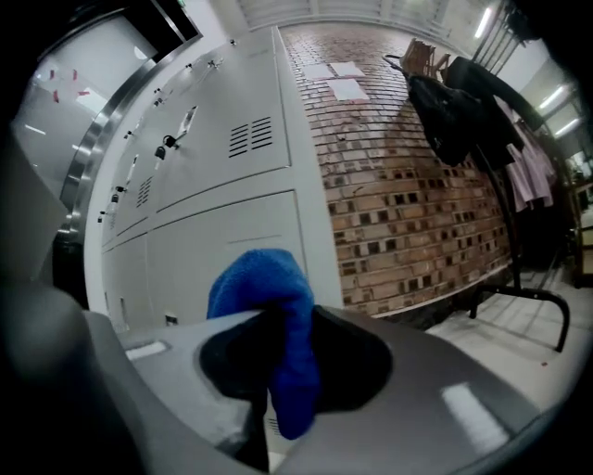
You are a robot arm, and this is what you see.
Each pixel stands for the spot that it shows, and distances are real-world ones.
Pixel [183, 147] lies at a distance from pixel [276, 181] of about 23 cm.
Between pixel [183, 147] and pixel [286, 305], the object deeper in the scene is pixel [183, 147].
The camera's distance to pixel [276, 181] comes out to 15 cm.
